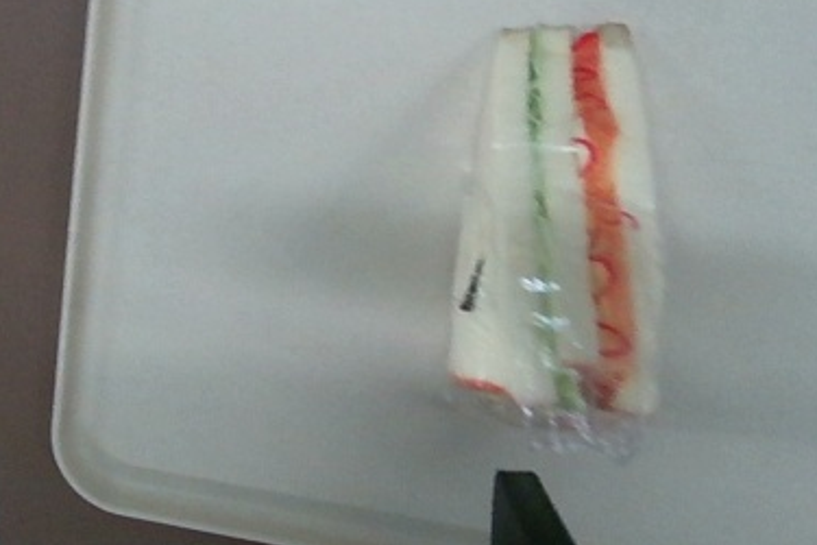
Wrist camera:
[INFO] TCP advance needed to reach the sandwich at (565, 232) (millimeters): 111
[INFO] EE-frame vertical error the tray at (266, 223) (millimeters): up 16
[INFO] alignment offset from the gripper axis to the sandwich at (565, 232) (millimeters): right 93 / up 27
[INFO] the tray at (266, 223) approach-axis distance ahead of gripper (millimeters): 185
